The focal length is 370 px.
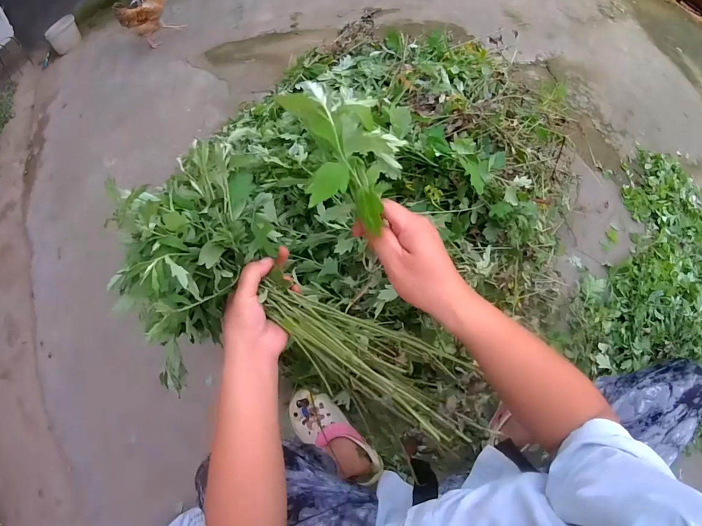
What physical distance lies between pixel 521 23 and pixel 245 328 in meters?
1.767

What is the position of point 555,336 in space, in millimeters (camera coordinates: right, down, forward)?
(481, 171, 757)

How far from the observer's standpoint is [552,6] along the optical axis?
4.488 feet

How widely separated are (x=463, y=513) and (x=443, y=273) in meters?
0.208

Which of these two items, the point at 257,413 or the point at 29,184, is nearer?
the point at 257,413

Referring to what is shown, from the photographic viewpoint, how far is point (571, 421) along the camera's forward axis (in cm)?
27.7

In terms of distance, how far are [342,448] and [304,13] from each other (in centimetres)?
171.1

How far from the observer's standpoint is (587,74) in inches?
46.08

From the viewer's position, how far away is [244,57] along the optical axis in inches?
51.56

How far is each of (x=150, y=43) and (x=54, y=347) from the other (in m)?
1.522

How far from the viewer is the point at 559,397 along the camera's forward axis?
272 millimetres

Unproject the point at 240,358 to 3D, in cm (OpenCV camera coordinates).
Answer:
(-10.2, 8.8, 31.8)

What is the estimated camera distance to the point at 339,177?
0.924ft

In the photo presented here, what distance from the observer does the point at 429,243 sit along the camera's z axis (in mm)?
304

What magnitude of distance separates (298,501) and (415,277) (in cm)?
28.8

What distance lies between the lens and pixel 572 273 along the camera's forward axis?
0.858 metres

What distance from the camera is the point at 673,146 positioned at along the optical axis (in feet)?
3.255

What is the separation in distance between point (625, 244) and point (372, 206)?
0.985 metres

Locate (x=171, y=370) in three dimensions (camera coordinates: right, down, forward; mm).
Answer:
(-219, 128, 393)
